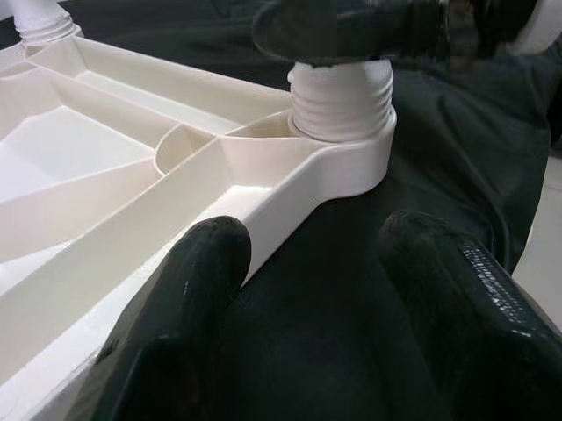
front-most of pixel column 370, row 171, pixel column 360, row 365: Pixel column 360, row 365.
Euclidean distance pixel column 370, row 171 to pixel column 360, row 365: 9.8cm.
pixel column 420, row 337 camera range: 7.5cm.
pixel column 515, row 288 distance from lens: 6.2cm.
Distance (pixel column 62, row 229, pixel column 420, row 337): 17.0cm.
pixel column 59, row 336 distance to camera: 14.0cm.
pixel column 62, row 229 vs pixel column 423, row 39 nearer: Pixel column 423, row 39.
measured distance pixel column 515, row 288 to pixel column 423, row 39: 10.8cm.
